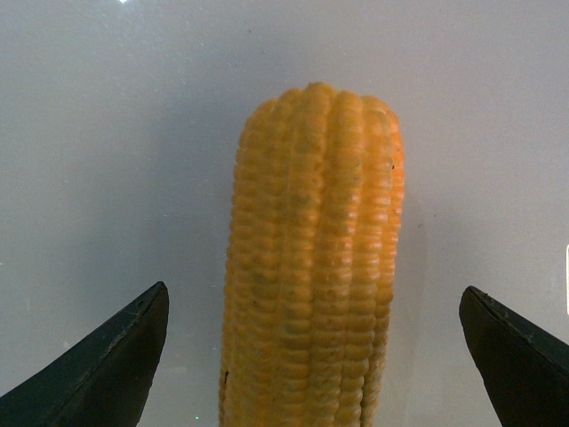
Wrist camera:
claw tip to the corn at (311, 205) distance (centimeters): 2.9
